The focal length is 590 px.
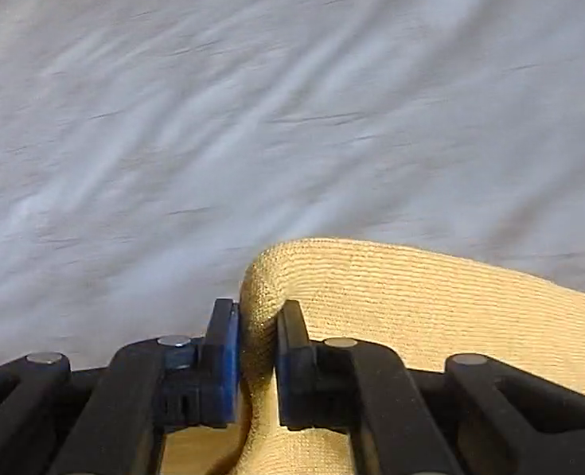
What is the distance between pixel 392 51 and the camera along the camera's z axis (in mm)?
521

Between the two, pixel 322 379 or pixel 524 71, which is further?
pixel 524 71

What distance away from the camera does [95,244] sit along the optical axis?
590mm

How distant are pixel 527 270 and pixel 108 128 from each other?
547 millimetres

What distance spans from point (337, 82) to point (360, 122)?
0.07 meters

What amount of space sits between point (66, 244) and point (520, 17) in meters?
0.51

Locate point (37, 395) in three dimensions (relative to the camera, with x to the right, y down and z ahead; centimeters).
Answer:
(-3.6, 2.4, 7.8)

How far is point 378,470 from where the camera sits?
6.4 centimetres

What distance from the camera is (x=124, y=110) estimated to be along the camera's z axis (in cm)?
71.4

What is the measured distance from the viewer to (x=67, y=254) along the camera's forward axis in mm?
609

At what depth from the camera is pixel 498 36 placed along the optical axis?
1.507 ft

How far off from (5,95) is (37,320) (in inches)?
23.27

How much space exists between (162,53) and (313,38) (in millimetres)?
259

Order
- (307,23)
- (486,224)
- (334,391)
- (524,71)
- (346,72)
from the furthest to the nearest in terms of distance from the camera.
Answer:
1. (307,23)
2. (346,72)
3. (524,71)
4. (486,224)
5. (334,391)

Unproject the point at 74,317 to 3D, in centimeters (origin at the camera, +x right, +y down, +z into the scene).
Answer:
(-21.0, 8.0, 54.5)

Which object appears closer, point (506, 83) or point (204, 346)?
point (204, 346)

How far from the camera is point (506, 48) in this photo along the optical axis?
1.472 feet

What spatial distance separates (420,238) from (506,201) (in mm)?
64

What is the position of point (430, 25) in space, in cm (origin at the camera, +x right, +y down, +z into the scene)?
(13.1, -19.4, 51.4)

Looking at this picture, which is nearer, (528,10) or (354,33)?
(528,10)

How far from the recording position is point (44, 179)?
2.392 feet

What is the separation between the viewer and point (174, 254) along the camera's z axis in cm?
52.0

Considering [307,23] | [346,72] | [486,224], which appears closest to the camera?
[486,224]
